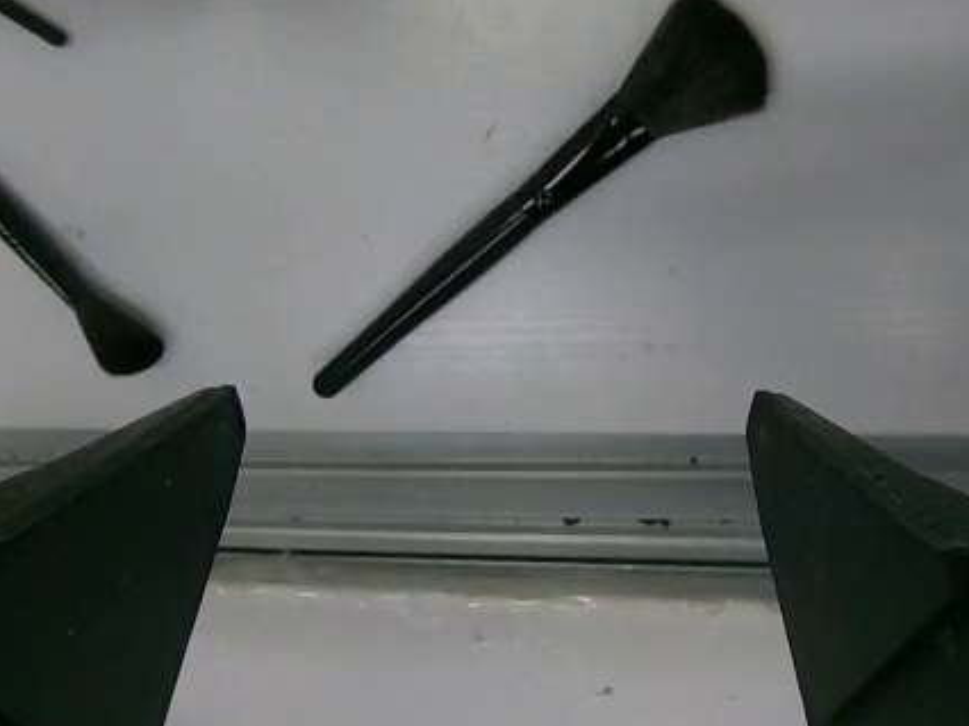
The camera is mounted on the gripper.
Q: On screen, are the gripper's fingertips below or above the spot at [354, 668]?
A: Above
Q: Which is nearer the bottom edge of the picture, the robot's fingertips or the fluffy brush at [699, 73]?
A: The robot's fingertips
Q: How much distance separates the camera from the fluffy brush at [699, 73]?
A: 10.2in
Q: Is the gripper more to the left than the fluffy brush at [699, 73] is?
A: Yes
